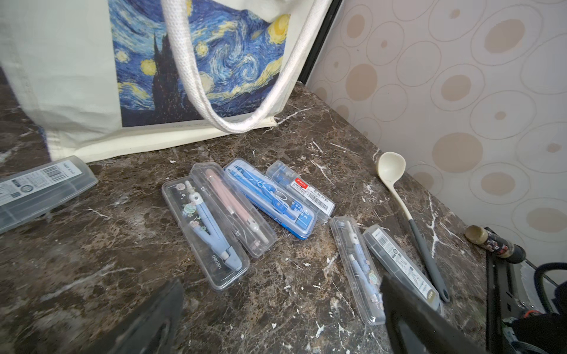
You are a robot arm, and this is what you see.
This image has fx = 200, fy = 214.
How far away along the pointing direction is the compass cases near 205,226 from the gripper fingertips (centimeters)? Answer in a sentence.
To be level with the compass cases near 205,226, the gripper must still advance 12.2 centimeters.
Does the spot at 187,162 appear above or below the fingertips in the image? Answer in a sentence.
The spot at 187,162 appears above the fingertips in the image.
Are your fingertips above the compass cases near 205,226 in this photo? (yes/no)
No.
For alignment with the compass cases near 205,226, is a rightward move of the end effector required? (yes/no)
No.
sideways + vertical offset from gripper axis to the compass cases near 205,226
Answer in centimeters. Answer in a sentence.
To center the compass cases near 205,226 on the tool axis, the gripper moves 8.9 centimeters to the left and 6.7 centimeters down.
